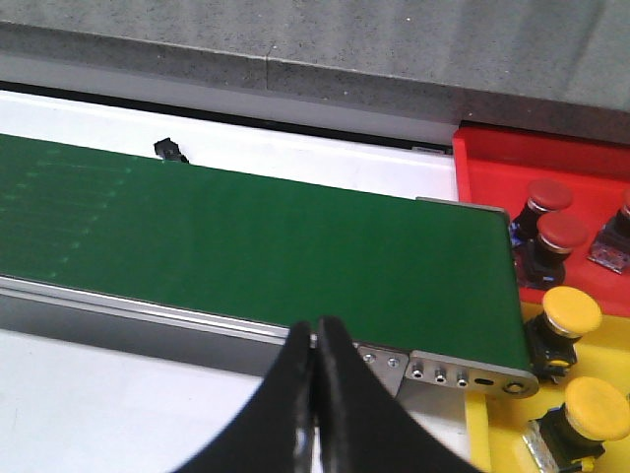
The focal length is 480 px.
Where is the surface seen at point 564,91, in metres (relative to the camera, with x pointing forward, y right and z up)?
(0.515, 0.266, 0.141)

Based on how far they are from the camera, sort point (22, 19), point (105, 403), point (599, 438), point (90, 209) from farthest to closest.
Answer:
point (22, 19)
point (90, 209)
point (105, 403)
point (599, 438)

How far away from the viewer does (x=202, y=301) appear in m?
0.326

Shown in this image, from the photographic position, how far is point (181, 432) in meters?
0.334

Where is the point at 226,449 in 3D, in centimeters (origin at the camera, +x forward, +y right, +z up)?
(6.5, -1.1, -3.0)

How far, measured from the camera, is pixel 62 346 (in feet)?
1.229

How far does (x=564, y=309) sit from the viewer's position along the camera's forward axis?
1.086ft

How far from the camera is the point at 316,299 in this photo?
334 millimetres

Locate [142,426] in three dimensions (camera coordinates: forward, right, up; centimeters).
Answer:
(33.5, -11.6, -13.8)

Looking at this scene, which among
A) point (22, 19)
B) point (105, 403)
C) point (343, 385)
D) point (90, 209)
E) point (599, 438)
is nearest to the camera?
point (343, 385)

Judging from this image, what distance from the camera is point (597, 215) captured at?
517 millimetres

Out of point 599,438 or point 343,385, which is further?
point 599,438

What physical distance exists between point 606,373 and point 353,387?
38.5 cm

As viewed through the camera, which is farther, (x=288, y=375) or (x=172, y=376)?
(x=172, y=376)

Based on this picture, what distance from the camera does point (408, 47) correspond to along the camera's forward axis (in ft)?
1.855

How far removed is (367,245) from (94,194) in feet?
0.727

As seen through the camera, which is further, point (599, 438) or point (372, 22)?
point (372, 22)

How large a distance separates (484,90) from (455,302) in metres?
0.270

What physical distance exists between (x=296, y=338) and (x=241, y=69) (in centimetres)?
48.3

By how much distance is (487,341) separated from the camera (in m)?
0.317

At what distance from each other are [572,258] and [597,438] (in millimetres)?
231

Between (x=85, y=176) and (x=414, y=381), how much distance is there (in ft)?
1.026

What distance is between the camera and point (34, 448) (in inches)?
12.64
